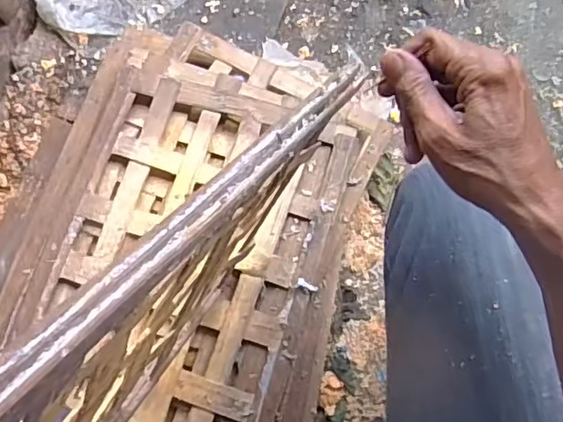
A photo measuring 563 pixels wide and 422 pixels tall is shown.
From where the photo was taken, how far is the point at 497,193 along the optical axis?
316 millimetres

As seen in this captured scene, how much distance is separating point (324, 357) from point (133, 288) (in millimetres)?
570

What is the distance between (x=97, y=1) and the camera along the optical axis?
0.835 m

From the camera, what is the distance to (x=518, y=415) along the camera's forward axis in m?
0.437

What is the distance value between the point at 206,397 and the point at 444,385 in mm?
307

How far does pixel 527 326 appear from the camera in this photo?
45.0 cm

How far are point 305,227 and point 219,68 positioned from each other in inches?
9.95

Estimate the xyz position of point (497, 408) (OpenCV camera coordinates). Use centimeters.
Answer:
(16.7, 15.1, 44.1)

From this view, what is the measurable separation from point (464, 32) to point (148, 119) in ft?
1.675

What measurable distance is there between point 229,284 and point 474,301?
315 mm

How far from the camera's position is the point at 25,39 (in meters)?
0.817

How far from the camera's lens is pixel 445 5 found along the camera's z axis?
0.870 m

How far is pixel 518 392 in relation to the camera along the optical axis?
1.439 ft

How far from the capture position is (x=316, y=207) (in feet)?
2.301

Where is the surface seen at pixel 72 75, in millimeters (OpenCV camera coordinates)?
(-306, -201, 819)

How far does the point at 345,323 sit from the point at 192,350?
0.674 ft

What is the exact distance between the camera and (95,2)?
83.3 centimetres

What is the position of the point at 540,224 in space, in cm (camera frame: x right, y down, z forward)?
(14.5, 0.7, 31.0)
